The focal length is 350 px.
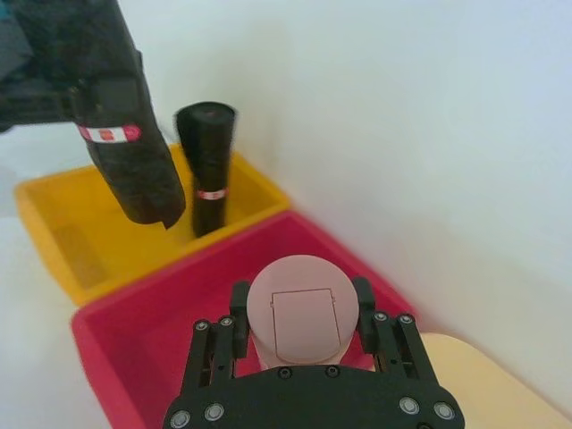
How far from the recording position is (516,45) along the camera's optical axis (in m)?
0.214

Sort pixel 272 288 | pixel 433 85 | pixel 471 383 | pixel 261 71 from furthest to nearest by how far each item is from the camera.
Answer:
pixel 261 71
pixel 471 383
pixel 433 85
pixel 272 288

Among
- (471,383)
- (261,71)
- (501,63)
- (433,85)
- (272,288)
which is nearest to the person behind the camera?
(272,288)

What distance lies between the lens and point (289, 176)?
1.367 feet

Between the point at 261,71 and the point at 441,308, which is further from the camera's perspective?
the point at 261,71

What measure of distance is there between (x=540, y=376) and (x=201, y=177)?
34.8 centimetres

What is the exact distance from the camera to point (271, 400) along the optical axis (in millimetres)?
102

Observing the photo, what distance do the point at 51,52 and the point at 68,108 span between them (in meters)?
0.026

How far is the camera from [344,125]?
13.13 inches

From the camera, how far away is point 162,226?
1.420 feet

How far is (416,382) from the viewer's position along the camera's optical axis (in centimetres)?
10.6

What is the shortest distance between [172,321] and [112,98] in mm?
231

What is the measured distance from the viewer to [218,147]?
1.143ft

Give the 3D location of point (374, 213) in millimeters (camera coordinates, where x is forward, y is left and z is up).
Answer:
(342, -85, 1)

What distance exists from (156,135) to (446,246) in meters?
0.243

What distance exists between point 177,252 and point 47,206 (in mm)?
171

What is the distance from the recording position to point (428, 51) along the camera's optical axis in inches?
9.95

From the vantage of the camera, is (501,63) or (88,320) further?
(88,320)

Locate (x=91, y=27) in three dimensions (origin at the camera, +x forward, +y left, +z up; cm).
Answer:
(16.4, 9.2, 8.8)

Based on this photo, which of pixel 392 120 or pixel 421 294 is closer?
pixel 392 120

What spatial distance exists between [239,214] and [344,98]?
8.32 inches

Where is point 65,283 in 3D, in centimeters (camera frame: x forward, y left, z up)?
(28.3, 18.0, -5.6)

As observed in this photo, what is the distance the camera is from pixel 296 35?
0.336 meters
